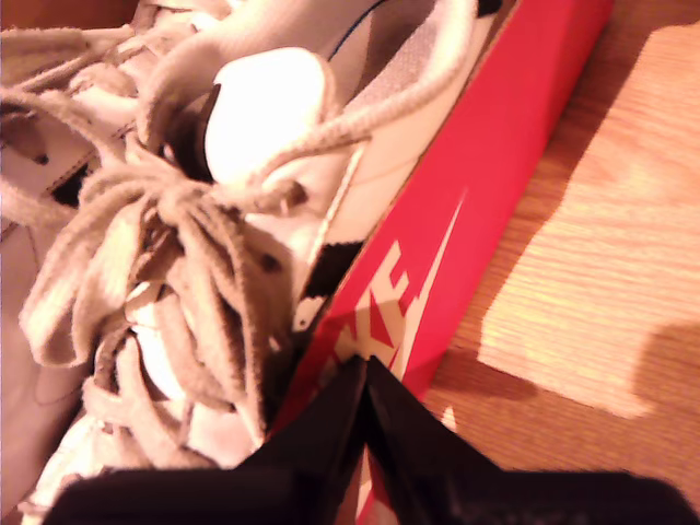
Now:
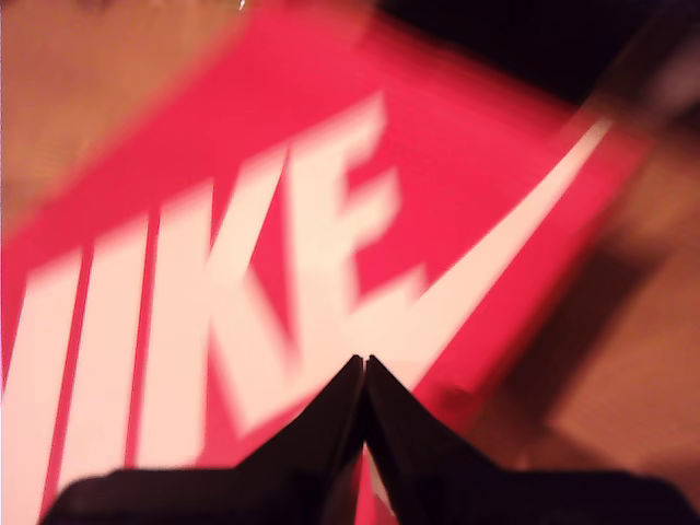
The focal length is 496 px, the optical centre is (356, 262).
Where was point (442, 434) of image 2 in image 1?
on the gripper
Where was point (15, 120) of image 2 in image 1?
out of view
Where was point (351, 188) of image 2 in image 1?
out of view
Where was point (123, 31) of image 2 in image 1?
out of view
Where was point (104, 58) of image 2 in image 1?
out of view
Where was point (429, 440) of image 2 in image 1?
on the gripper
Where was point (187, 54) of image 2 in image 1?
out of view
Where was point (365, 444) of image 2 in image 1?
on the gripper
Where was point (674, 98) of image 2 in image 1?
out of view
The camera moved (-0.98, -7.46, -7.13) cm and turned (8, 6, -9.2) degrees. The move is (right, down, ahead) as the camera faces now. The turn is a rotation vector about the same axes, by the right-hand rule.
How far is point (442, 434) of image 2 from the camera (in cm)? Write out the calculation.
Match in image 1: it moves with the camera, so can't triangulate
Depth by eye ≈ 8.9 cm
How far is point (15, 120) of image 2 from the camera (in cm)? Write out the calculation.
Match in image 1: out of view, so can't triangulate
Depth by eye ≈ 45.8 cm
